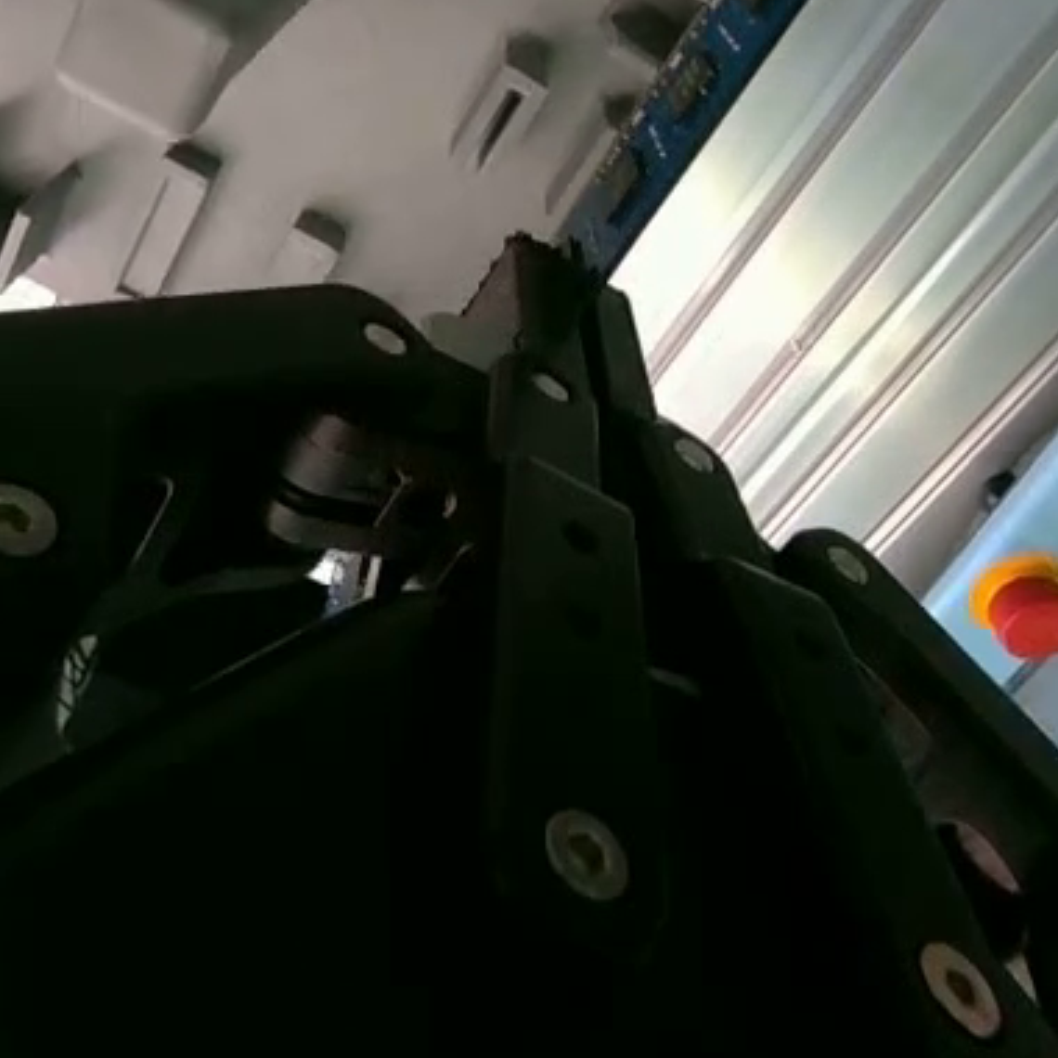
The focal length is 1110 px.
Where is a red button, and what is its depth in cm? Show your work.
Pixel: (1039, 622)
Endpoints: (1037, 577), (1037, 658)
Size in pixels = 658 - 577 = 81 px
Actual size ~ 2.9 cm
Depth = focal length * actual size / size in pixels = 1110 * 2.9 / 81 = 39.7 cm
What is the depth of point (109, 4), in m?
0.204
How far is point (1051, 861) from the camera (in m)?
0.096
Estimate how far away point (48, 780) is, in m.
0.064
